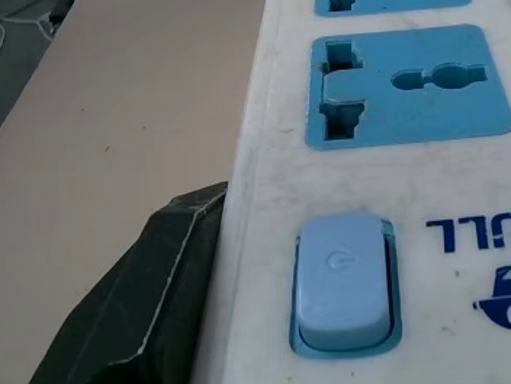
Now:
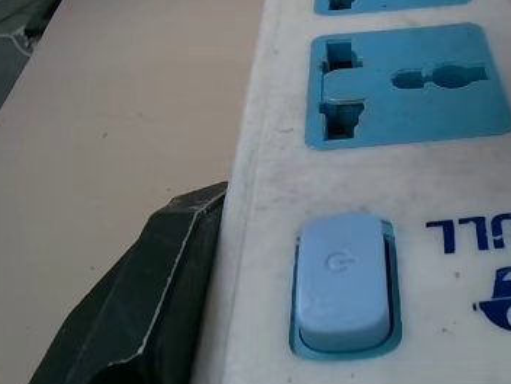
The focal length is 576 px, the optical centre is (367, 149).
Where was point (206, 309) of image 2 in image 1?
on the gripper
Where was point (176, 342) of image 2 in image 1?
on the gripper
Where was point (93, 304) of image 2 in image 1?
on the gripper
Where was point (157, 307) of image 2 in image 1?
on the gripper
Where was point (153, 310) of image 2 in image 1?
on the gripper
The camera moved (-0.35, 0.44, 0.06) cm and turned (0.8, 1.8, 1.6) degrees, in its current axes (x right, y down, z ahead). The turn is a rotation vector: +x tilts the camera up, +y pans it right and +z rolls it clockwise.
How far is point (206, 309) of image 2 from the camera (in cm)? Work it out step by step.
In image 1: it moves with the camera, so can't triangulate
Estimated depth ~ 6.9 cm
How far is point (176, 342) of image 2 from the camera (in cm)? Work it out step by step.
In image 1: it moves with the camera, so can't triangulate
Estimated depth ~ 6.3 cm
